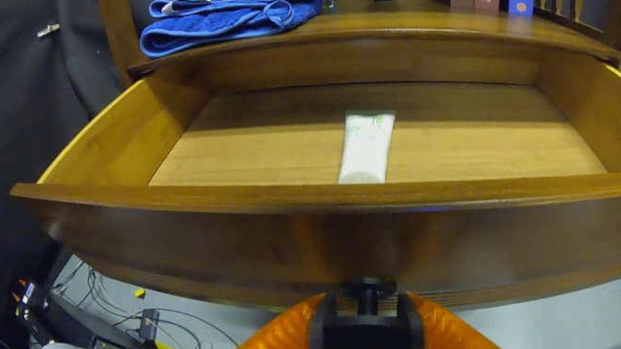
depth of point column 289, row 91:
40.9 cm
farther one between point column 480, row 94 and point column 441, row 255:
point column 480, row 94
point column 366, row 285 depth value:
12.2 cm
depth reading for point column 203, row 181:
29.7 cm
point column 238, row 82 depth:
42.9 cm
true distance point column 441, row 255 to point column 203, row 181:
24.8 cm
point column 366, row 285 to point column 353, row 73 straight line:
34.2 cm
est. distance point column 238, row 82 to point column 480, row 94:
33.7 cm
